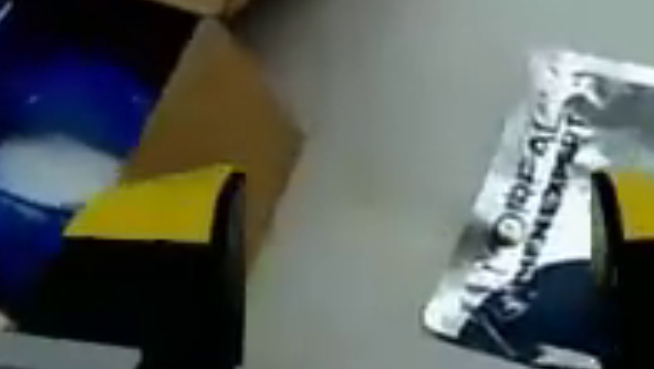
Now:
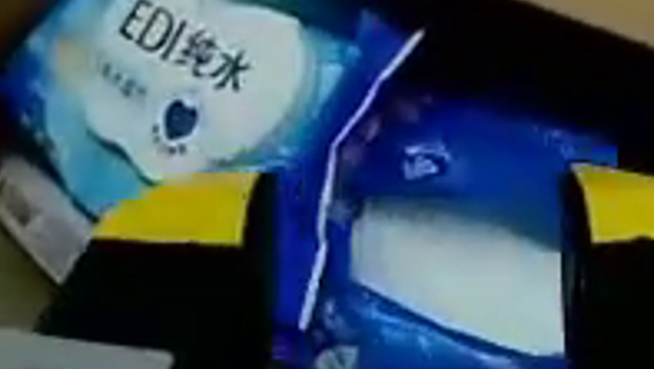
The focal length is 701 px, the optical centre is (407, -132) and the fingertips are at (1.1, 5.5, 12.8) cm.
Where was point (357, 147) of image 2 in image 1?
out of view
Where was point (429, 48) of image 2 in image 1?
[20, 12]
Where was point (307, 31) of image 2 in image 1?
out of view
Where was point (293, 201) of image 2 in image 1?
out of view
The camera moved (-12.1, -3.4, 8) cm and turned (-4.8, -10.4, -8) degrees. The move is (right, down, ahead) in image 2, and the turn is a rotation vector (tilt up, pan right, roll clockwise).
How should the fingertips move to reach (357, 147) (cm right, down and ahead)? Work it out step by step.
In image 1: out of view, so can't triangulate
Depth: about 19.3 cm
Right of the camera: about -1.4 cm
Down from the camera: about 8.2 cm
From the fingertips = (right, down, depth) - fingertips = (-1.4, 8.2, 19.3) - (1.1, 5.5, 12.8) = (-2.5, 2.7, 6.5) cm
Would the fingertips close on that exact spot? no
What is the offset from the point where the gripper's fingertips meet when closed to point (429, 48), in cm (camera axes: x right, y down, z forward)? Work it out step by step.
In image 1: (20, 12)
Lens distortion: too large to triangulate
Depth: about 20.8 cm
Right of the camera: about 0.7 cm
Down from the camera: about 5.5 cm
From the fingertips = (right, down, depth) - fingertips = (0.7, 5.5, 20.8) - (1.1, 5.5, 12.8) = (-0.4, 0.0, 8.0) cm
Would the fingertips close on that exact spot? no
